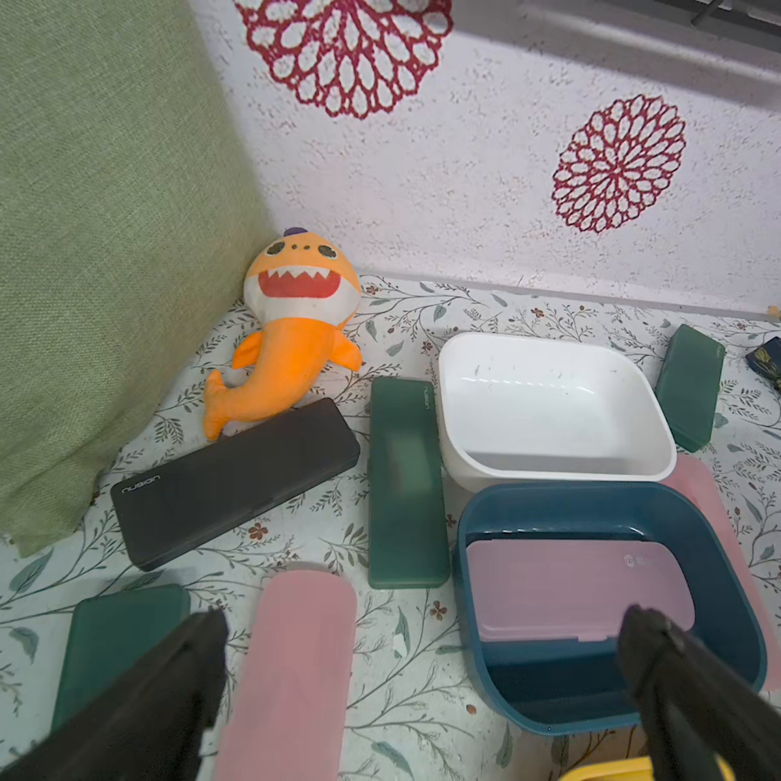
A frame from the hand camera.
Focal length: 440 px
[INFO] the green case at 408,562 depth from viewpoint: 36 centimeters.
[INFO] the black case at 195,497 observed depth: 36 centimeters.
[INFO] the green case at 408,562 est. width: 7 centimeters.
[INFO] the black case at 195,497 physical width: 7 centimeters.
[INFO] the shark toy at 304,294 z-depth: 43 centimeters.
